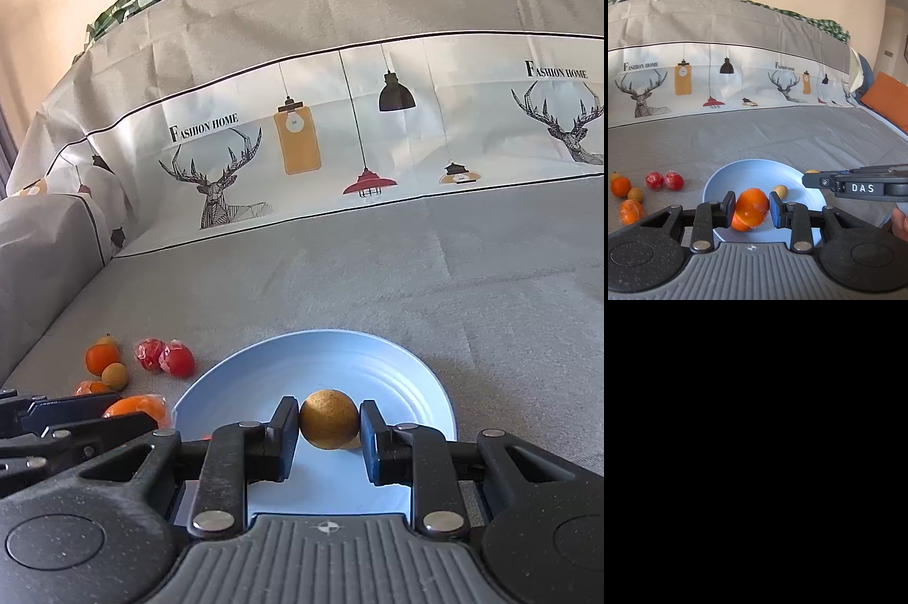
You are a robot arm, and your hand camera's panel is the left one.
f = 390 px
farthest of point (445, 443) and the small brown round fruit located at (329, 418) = small brown round fruit located at (329, 418)
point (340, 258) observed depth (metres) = 0.428
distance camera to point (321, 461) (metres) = 0.237
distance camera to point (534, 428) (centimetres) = 20.7
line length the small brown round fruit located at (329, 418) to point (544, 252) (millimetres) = 326
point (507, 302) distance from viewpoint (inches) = 11.9
